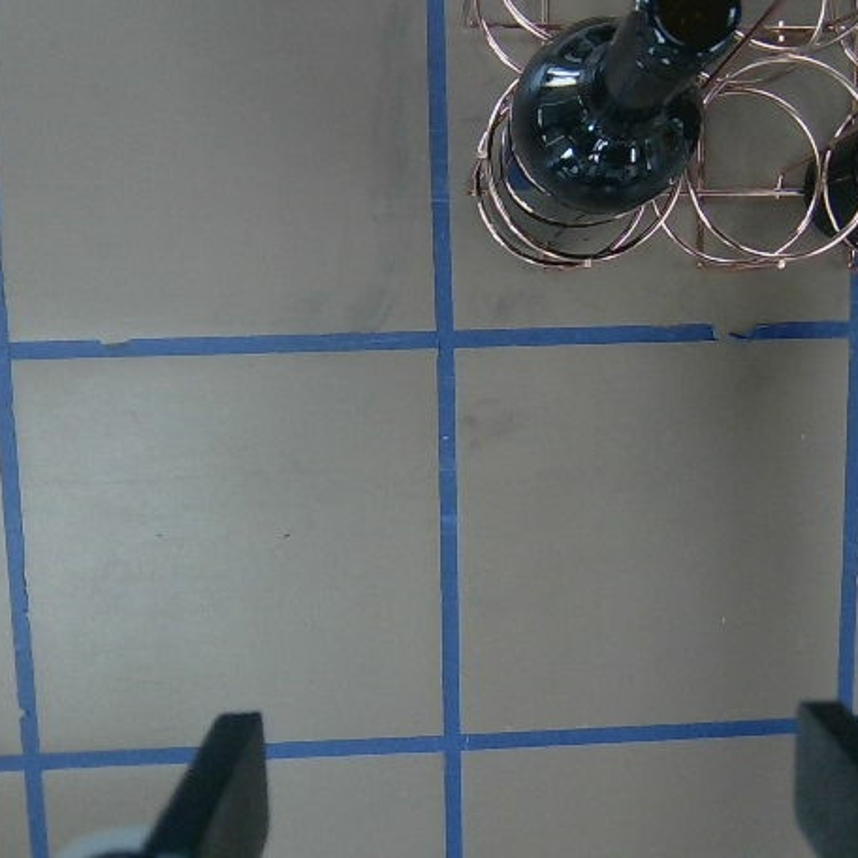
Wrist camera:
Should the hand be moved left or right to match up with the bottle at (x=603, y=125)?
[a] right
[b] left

a

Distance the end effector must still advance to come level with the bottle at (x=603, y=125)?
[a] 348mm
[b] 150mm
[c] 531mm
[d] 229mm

b

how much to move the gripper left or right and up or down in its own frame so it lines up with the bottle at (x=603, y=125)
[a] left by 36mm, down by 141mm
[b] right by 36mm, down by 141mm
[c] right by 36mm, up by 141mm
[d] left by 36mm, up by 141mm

c

